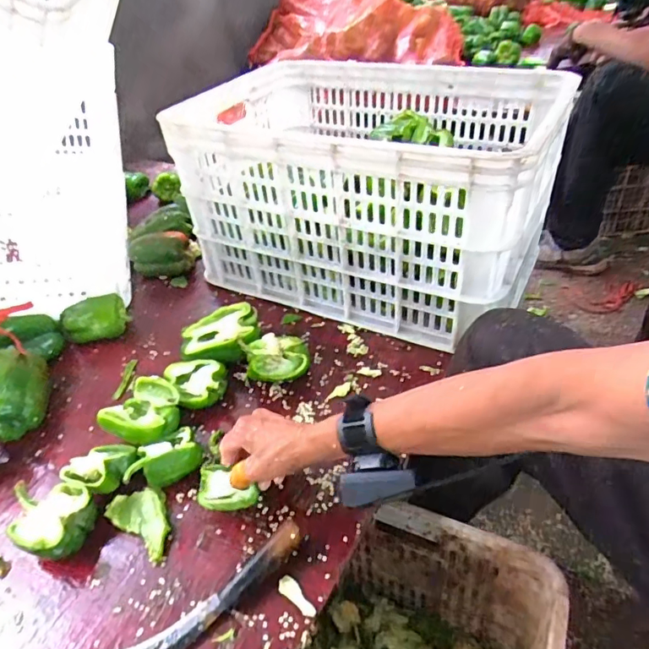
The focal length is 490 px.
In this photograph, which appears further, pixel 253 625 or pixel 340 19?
pixel 340 19

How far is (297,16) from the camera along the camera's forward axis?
193.6 centimetres

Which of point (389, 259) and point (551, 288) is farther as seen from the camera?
point (551, 288)

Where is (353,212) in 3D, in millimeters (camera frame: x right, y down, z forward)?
(38, -144, 634)

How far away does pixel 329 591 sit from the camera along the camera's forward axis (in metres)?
0.459

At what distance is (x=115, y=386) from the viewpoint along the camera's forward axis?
694 mm

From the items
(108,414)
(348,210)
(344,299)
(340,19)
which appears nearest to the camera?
(108,414)

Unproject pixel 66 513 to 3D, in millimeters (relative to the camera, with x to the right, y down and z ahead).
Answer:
(-265, 194, 505)

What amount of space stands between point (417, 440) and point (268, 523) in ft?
0.660

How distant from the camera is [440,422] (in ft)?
1.295

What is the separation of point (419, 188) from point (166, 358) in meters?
0.431

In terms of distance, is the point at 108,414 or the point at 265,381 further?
the point at 265,381

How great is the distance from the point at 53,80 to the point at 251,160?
21.37 inches

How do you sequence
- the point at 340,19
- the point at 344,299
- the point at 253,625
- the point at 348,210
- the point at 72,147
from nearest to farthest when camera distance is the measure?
the point at 253,625, the point at 348,210, the point at 344,299, the point at 72,147, the point at 340,19

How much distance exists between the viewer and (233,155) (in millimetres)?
659

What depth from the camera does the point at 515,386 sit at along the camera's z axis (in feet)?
1.188

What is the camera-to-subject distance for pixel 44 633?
453mm

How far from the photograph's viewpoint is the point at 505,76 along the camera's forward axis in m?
0.776

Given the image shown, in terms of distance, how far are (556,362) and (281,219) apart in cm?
44.7

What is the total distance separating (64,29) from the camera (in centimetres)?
87.7

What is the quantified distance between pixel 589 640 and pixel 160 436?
64.3 cm

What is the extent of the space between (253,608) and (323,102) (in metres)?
0.839

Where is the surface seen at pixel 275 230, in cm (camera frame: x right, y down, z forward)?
(-7.2, -13.8, 71.9)
